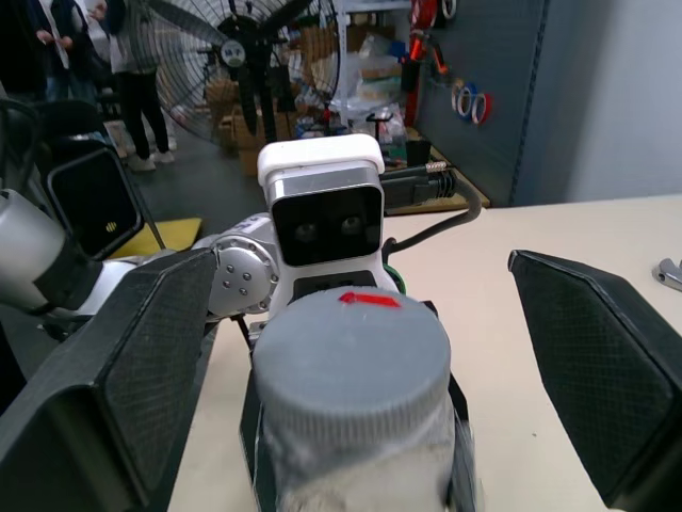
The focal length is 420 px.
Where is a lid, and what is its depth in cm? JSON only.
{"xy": [354, 372], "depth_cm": 8.2}
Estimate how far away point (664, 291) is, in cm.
45.7
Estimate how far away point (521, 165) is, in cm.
103.9
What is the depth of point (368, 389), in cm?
7.8
